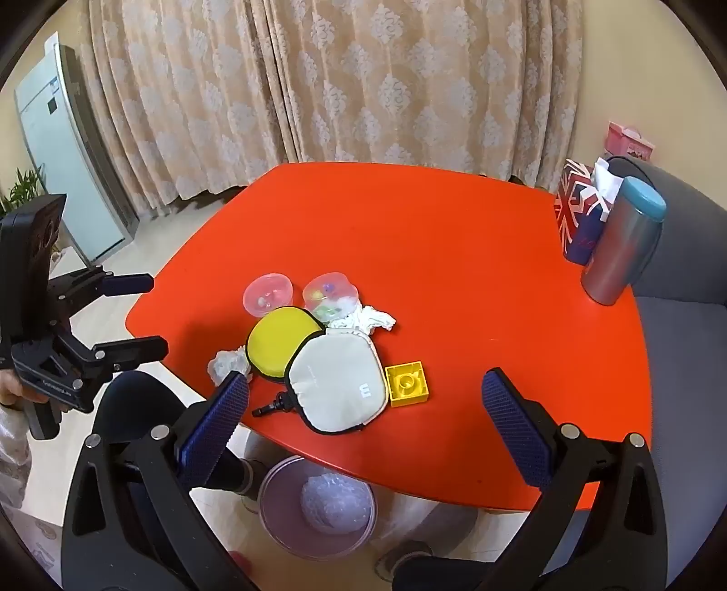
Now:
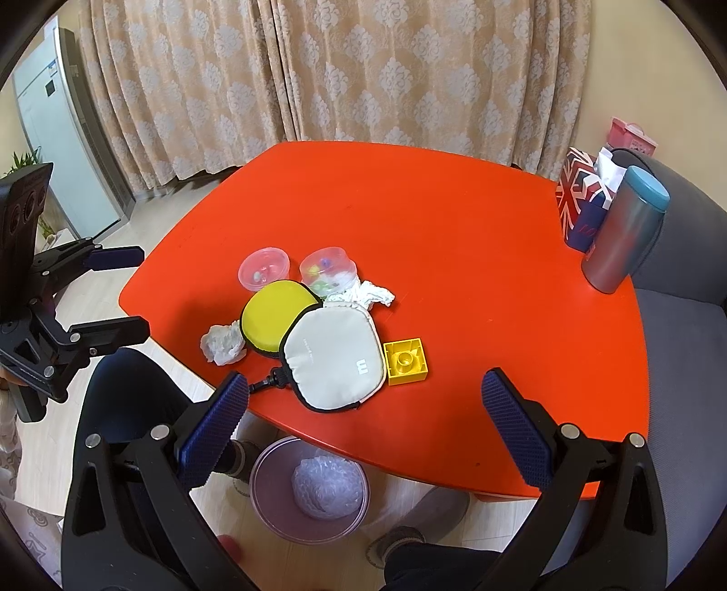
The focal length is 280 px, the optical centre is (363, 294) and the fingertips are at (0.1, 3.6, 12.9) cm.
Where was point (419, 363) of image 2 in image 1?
[420, 386]
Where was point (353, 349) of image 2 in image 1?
[356, 373]
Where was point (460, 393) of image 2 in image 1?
[461, 413]
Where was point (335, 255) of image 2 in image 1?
[337, 280]
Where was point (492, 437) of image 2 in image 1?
[494, 454]
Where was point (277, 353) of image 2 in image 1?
[282, 378]
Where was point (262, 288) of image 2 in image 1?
[267, 314]
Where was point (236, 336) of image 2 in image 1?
[242, 361]
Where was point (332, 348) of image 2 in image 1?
[335, 372]
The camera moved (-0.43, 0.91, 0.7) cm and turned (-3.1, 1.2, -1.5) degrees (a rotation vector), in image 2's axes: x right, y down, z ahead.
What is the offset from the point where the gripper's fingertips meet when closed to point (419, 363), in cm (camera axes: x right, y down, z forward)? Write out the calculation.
In image 1: (420, 386)
Lens distortion: small
With the camera's turn undone = (420, 386) rotated by (3.1, -1.2, 1.5) degrees = (411, 371)
Shift in x = 411 - 419 = -8 px, too small to triangulate
Depth ≈ 22.3 cm
Right of the camera ≈ 4.6 cm
Down from the camera ≈ 5.7 cm
From the fingertips = (right, down, depth) - fingertips = (4.6, 5.7, 22.3) - (0.1, 3.6, 12.9) = (4.5, 2.1, 9.4) cm
Would the fingertips close on that exact spot? no
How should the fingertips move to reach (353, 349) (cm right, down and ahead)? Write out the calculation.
In image 1: (356, 373)
Lens distortion: small
With the camera's turn undone = (356, 373) rotated by (3.1, -1.2, 1.5) degrees = (348, 357)
Shift in y = 357 - 349 = 8 px, too small to triangulate
Depth ≈ 21.7 cm
Right of the camera = (x - centre x) · depth / focal length = (353 - 363) · 21.7 / 280 = -0.8 cm
Down from the camera = (y - centre y) · depth / focal length = (349 - 294) · 21.7 / 280 = 4.3 cm
From the fingertips = (right, down, depth) - fingertips = (-0.8, 4.3, 21.7) - (0.1, 3.6, 12.9) = (-0.9, 0.7, 8.8) cm
Would the fingertips close on that exact spot? no
